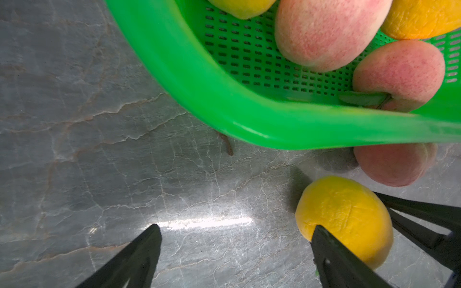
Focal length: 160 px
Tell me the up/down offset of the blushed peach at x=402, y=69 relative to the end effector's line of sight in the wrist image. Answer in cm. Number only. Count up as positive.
7.7
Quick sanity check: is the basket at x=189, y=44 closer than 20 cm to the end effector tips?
yes
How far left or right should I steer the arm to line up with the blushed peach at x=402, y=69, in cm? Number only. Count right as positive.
16.0
